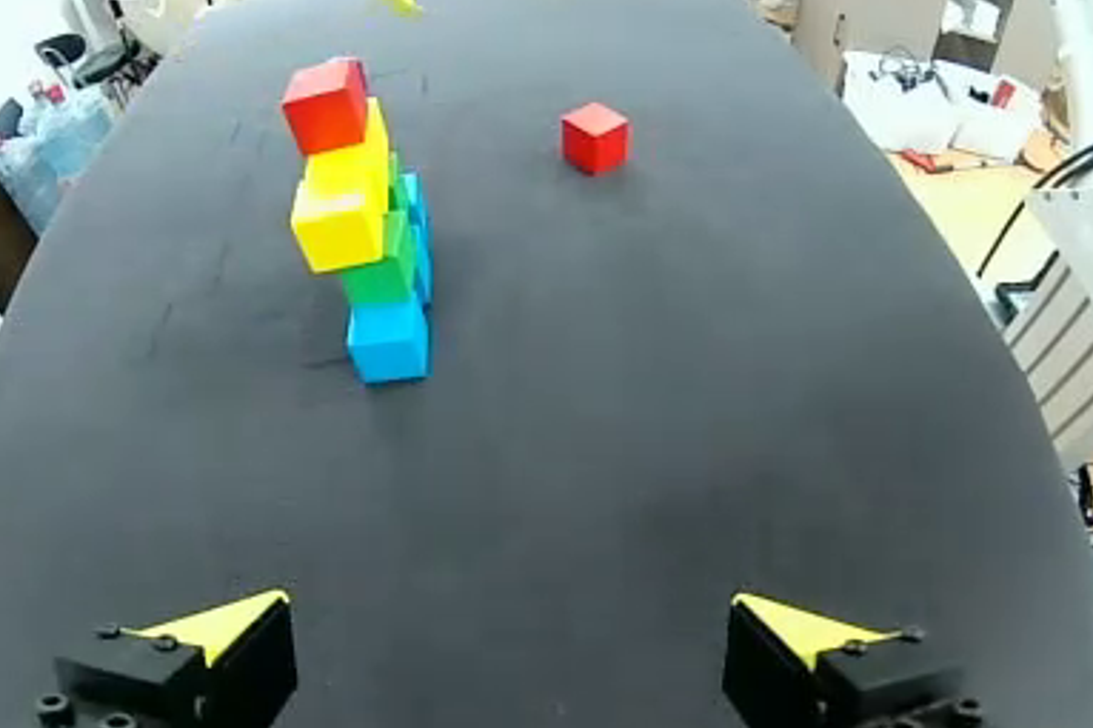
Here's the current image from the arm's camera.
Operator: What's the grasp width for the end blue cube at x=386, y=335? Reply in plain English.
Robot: roughly 3.5 centimeters
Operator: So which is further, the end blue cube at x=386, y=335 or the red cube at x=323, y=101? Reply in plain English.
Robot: The end blue cube is deeper.
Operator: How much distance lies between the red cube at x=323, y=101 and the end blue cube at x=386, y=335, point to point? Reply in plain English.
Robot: Roughly 10.7 centimeters in a straight line.
